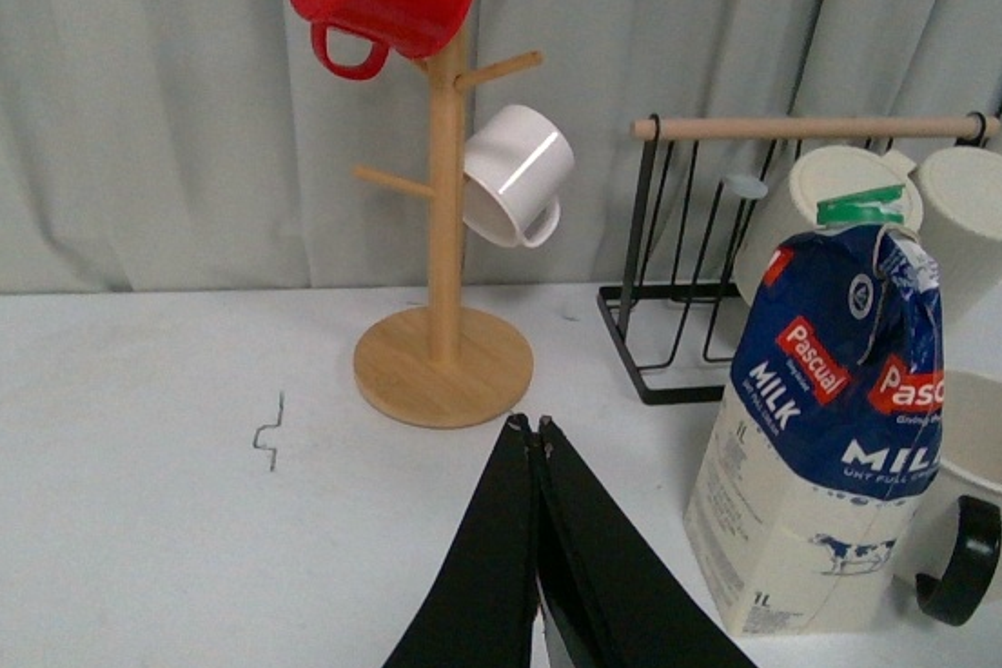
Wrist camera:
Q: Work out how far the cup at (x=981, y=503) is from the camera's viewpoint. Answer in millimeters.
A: 315 millimeters
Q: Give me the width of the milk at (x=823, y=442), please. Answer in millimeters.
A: 90 millimeters
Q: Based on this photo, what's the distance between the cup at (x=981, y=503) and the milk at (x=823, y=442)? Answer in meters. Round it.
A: 0.10 meters
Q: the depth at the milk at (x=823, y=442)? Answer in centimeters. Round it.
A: 28 centimeters
